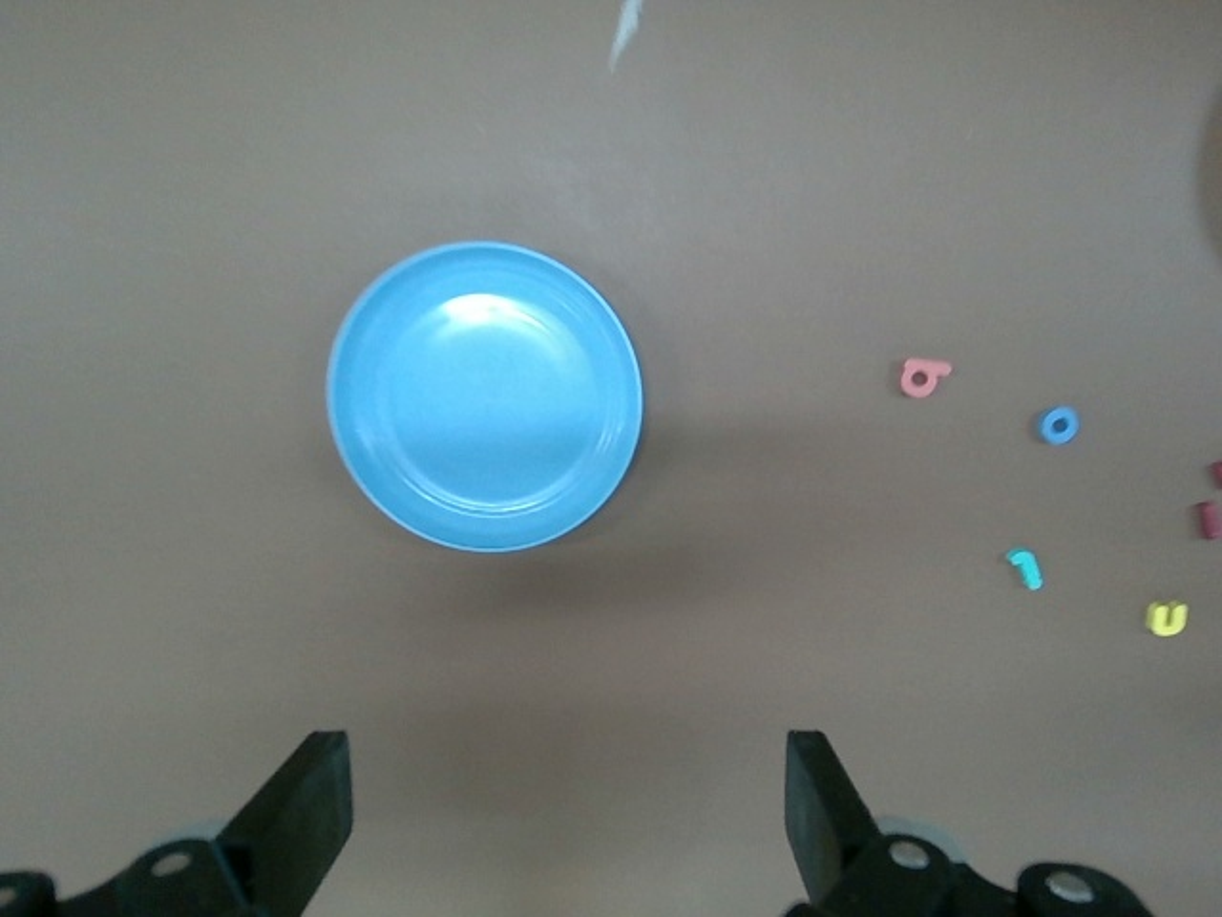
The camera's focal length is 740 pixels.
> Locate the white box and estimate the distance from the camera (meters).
Not found
